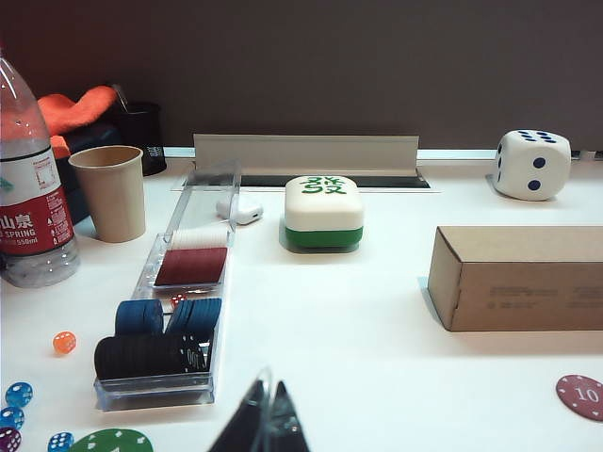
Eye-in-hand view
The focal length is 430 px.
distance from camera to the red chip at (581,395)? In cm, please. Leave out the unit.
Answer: 29.9
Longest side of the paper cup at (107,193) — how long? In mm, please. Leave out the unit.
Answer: 111
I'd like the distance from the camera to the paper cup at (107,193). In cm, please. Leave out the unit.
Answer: 45.3
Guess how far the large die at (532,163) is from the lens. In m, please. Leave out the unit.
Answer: 0.583
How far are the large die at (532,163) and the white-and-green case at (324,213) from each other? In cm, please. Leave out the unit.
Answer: 32.6
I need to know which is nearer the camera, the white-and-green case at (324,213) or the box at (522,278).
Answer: box
